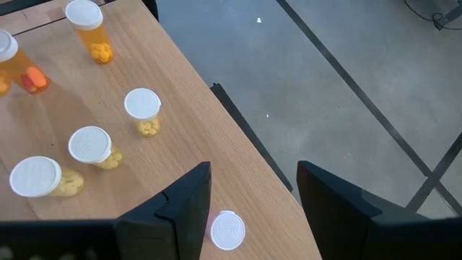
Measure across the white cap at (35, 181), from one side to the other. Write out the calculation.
True span ≈ 2.6 cm
Edges: (35, 156), (35, 196)
Span in the image = 196 − 156 = 40 px
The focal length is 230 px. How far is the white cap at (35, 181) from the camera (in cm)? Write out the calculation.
Depth = focal length × true span / span in the image = 230 × 2.6 / 40 = 14.9 cm
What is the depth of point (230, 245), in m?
0.17
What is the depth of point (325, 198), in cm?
7.9
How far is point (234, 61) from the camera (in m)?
1.47
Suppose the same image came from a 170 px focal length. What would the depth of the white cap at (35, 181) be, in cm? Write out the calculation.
Depth = focal length × true span / span in the image = 170 × 2.6 / 40 = 11.1 cm
